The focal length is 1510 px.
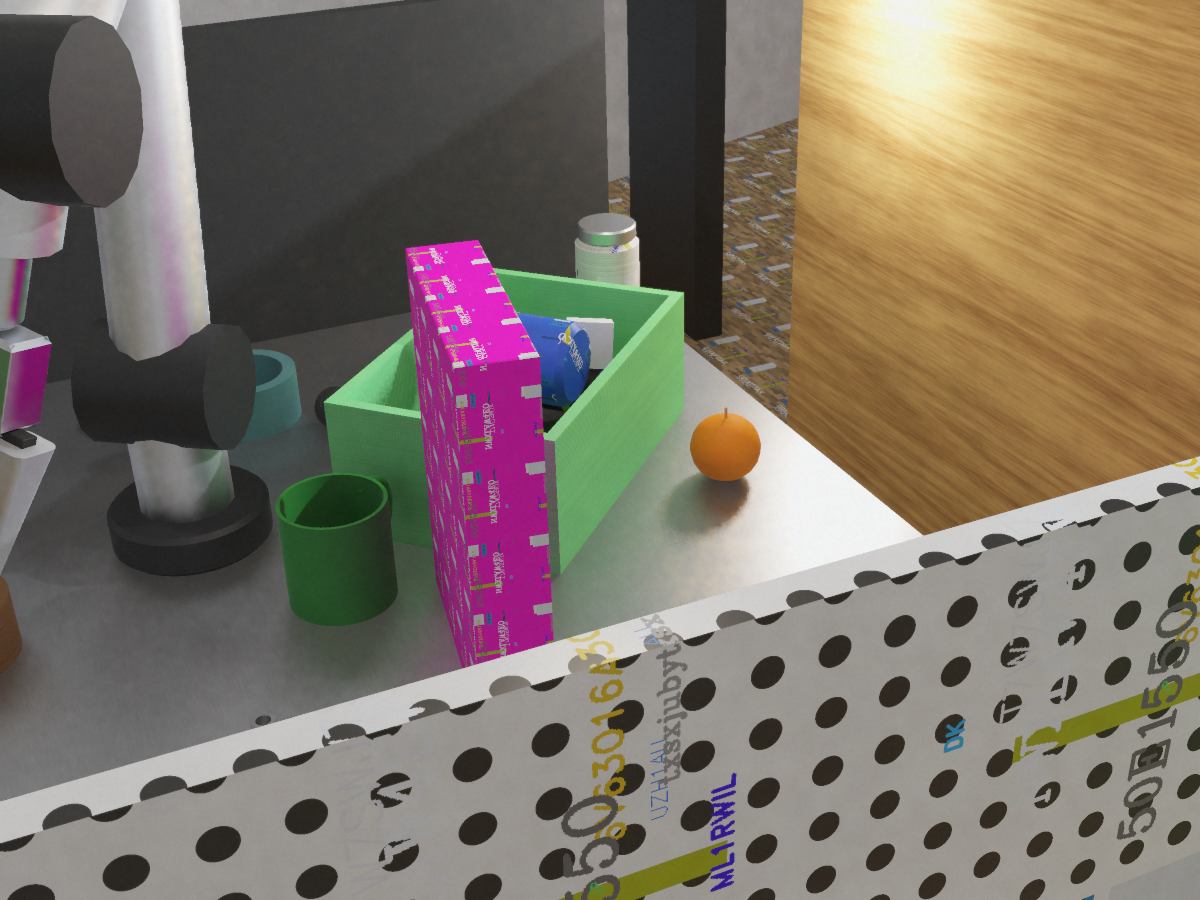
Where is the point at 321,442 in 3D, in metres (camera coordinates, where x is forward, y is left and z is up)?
(1.392, 0.257, 0.007)

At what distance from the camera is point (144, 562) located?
47.04 inches

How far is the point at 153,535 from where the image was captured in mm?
1189

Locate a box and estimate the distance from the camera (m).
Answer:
(481, 453), 0.912 m

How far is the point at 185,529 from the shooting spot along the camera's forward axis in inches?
47.09

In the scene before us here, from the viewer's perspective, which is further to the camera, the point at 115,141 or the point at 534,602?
the point at 534,602

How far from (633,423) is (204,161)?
52.9cm

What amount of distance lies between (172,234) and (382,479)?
9.63 inches

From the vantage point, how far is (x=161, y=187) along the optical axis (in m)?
1.099

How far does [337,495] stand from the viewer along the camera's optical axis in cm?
117.4

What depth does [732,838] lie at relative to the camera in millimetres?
608

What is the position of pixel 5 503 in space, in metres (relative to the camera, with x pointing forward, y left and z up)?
(0.865, 0.341, -0.031)

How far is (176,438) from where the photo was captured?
1158 millimetres

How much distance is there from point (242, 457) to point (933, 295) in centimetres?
74.0

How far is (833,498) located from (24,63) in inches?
29.68

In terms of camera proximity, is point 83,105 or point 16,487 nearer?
point 83,105

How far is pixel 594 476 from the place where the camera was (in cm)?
122.6

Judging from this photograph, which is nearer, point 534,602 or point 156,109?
point 534,602
